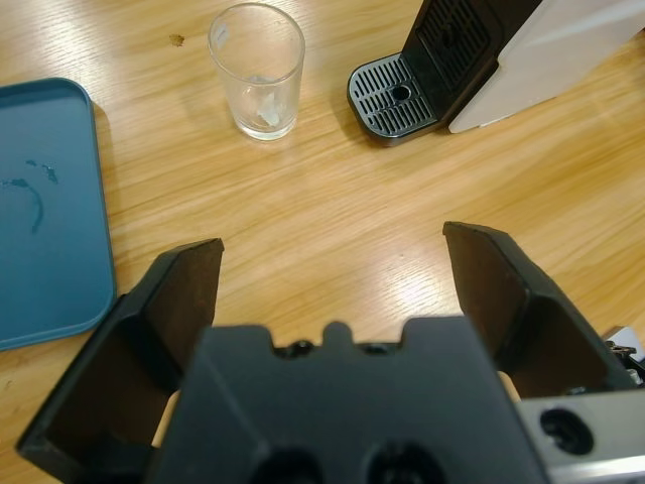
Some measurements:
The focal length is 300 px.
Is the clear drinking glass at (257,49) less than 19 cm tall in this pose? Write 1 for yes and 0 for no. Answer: 1
